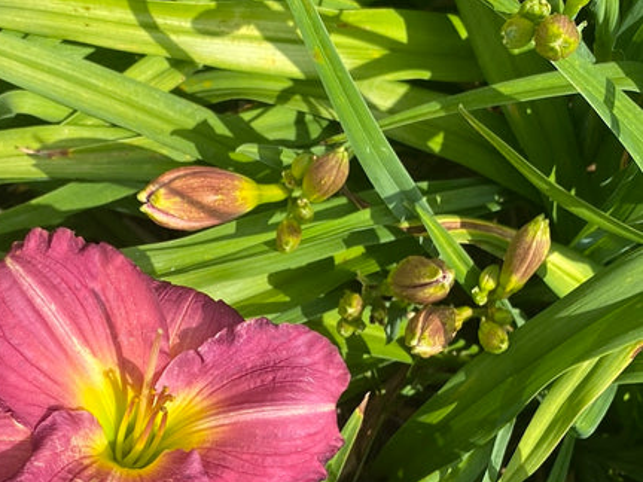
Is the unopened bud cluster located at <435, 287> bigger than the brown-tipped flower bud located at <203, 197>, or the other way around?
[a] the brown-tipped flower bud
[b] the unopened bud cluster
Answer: b
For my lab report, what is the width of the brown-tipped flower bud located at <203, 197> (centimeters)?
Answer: 1.9 cm
